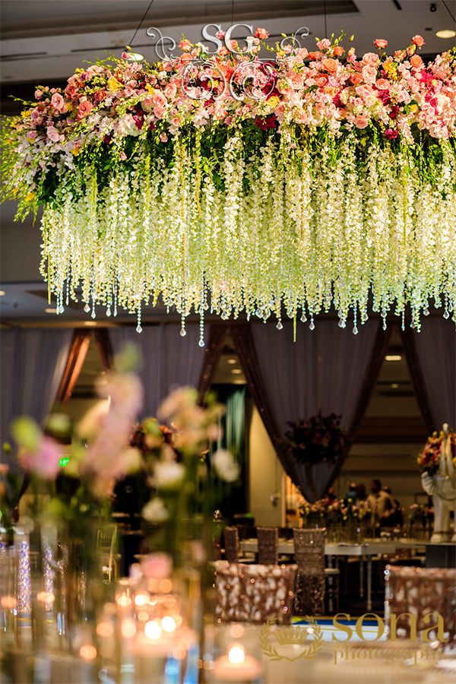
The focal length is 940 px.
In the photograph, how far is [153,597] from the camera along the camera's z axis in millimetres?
2641

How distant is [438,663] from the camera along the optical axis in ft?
10.1

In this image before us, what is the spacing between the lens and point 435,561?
319 inches

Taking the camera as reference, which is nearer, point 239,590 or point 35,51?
point 239,590

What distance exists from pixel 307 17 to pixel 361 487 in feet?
32.0

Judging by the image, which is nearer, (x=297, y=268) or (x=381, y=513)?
(x=297, y=268)

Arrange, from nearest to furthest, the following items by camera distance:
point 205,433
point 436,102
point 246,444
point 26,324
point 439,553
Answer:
point 205,433
point 436,102
point 439,553
point 26,324
point 246,444

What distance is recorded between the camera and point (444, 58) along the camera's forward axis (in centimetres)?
408

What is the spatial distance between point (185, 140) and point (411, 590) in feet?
7.55

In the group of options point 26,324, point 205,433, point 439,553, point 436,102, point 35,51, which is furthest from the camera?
point 26,324

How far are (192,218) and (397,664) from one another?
2.50 metres

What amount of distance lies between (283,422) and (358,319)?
5.07ft

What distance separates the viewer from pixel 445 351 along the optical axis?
11062mm

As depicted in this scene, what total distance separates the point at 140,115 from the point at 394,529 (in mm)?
7730

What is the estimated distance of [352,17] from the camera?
5590 millimetres

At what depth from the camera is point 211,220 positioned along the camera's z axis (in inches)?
189

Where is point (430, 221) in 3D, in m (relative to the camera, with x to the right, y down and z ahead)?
(1.00, -0.59, 4.64)

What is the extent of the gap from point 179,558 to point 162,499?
0.14 meters

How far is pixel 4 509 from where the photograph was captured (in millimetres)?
2553

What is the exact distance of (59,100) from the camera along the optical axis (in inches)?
165

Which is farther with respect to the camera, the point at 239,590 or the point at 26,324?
the point at 26,324

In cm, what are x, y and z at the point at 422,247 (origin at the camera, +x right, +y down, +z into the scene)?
(100, -48, 482)

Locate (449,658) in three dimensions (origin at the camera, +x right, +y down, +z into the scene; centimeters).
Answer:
(74, 106, 316)
